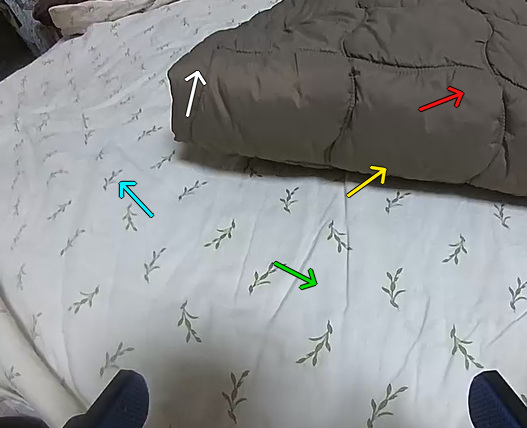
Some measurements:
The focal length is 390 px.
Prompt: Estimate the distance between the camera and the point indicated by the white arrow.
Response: about 10 in

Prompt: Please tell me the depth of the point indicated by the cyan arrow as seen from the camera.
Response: about 12 in

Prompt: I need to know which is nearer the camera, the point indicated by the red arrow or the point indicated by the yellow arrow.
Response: the point indicated by the red arrow

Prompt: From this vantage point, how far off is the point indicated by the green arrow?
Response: about 9 in

